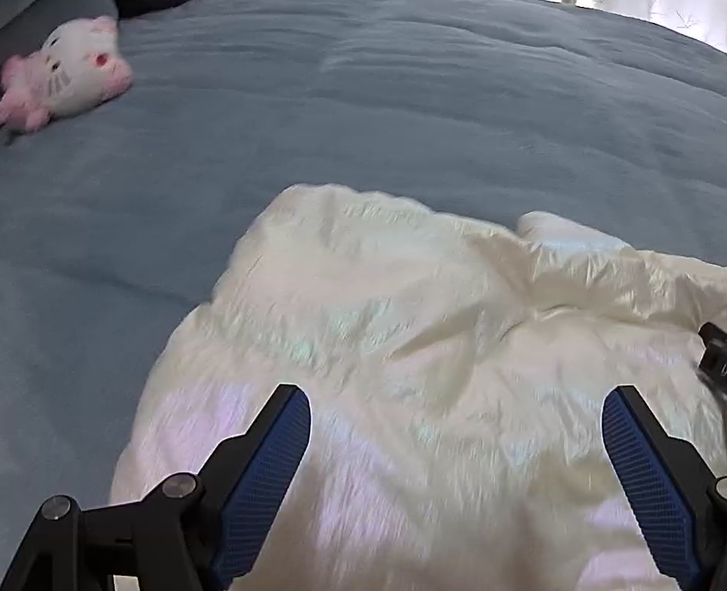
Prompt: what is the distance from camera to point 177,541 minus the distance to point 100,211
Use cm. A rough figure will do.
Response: -35 cm

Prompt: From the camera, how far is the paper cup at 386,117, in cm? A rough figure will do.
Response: not in this picture

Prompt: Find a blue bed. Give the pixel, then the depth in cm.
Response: 454,97, 54 cm

